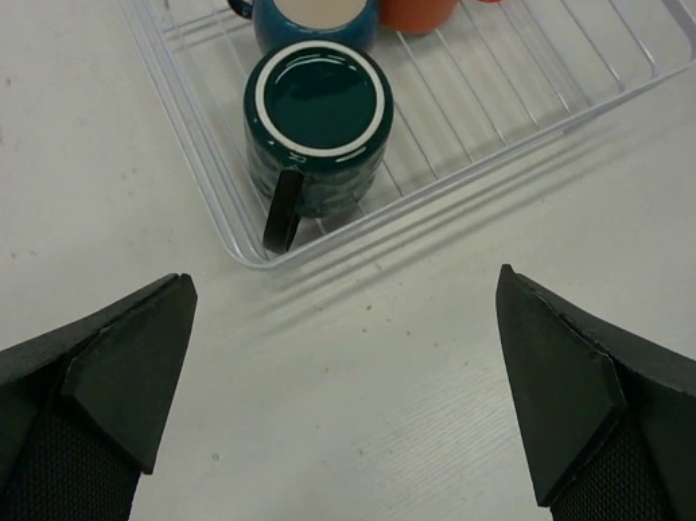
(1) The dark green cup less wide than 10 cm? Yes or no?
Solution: yes
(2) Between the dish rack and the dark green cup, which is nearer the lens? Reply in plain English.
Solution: The dark green cup is in front.
